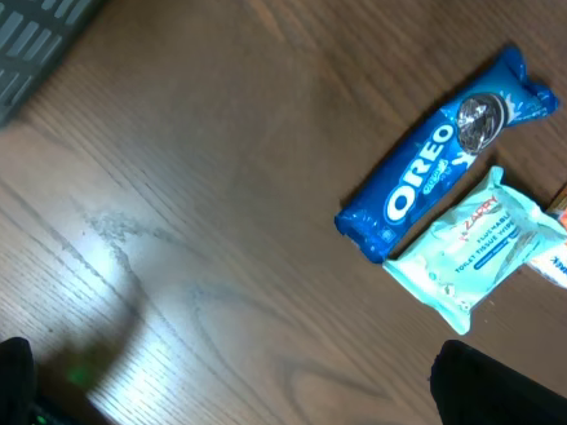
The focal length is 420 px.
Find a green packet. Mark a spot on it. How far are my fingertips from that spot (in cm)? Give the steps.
Where the fingertips would meet: at (226, 363), depth ≈ 9.5 cm
Green packet: at (495, 231), depth ≈ 32.3 cm
Forward = object depth − fingertip depth = 32.3 − 9.5 = 22.8 cm
Right of the fingertips ≈ 20.6 cm
Down from the fingertips ≈ -2.1 cm
Straight-line distance = √(forward² + right² + down²) = √(22.8² + 20.6² + (-2.1)²) = 30.8 cm
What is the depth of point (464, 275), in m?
0.33
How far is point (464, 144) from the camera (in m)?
0.33
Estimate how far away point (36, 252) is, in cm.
37.3
